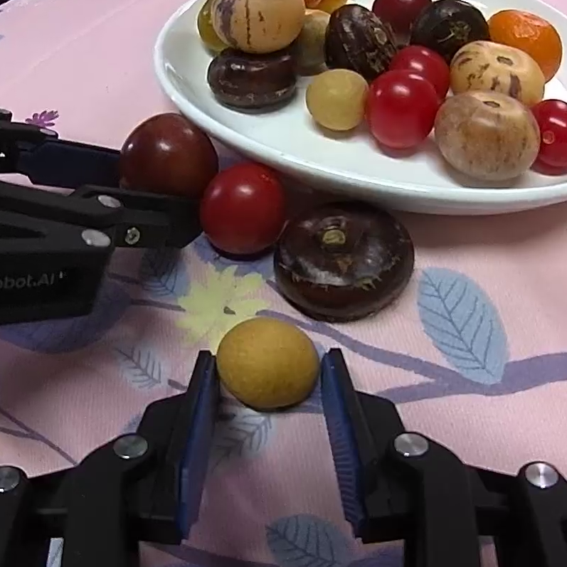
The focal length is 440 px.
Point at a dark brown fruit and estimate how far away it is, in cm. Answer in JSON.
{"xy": [341, 260], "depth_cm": 12.8}
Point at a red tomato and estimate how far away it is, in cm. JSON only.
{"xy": [243, 208], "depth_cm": 13.9}
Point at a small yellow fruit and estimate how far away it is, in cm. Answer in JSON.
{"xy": [267, 363], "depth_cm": 11.2}
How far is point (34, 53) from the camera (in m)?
0.286
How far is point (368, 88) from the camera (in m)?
0.170
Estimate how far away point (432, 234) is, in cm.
15.4
